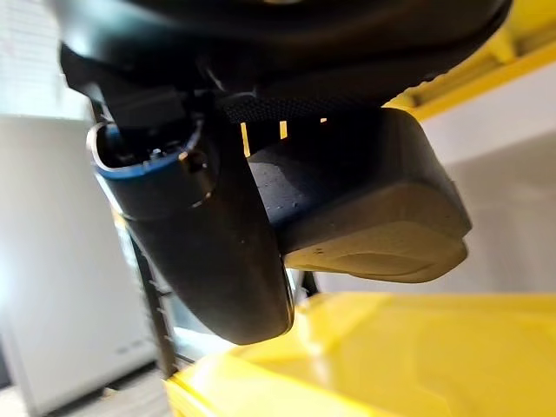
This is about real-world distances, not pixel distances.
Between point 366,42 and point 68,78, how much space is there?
0.182 feet

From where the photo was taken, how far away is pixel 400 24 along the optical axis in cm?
4.6

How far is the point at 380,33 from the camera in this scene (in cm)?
4.7

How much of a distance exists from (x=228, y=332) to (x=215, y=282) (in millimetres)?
27

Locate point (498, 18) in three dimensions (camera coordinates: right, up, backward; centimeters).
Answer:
(4.3, 3.8, -5.0)

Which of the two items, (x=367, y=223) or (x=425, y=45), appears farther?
(x=367, y=223)

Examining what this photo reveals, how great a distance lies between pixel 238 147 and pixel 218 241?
0.023 metres

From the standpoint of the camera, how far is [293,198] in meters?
0.082

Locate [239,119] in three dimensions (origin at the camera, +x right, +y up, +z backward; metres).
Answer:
(-0.010, 0.024, -0.067)

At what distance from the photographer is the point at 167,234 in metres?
0.059

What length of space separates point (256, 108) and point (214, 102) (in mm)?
12

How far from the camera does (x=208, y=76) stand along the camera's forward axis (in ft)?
0.163

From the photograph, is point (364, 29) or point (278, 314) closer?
point (364, 29)

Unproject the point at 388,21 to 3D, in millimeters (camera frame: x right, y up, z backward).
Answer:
(19, 33, -45)

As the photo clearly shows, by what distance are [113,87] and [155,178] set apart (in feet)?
0.058

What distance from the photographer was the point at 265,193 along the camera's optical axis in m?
0.088

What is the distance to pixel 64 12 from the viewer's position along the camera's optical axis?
0.042m

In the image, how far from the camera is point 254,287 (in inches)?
2.91

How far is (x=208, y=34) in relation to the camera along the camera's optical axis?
0.143 ft

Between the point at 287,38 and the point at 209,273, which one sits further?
the point at 209,273

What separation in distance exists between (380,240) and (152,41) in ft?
0.247
